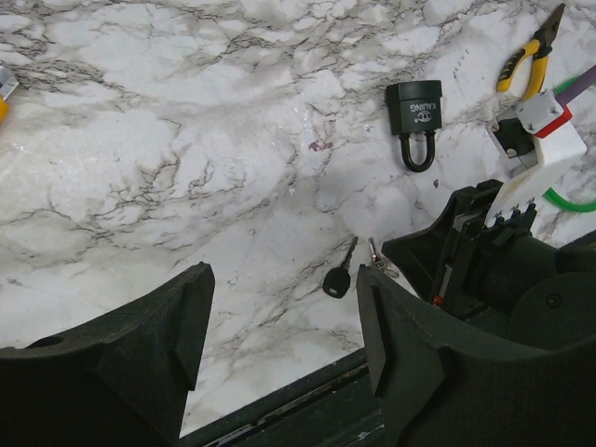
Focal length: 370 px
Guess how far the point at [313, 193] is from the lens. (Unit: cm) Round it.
Estimated at 34 centimeters.
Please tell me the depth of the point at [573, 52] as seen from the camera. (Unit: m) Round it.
0.48 meters, roughly.
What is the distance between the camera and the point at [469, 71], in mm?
410 millimeters from the camera.
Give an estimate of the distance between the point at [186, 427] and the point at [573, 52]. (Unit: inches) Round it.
Roughly 25 inches in a straight line.
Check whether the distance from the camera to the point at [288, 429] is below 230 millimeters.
nope
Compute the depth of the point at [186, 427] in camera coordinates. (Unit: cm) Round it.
It's about 31 centimeters away.
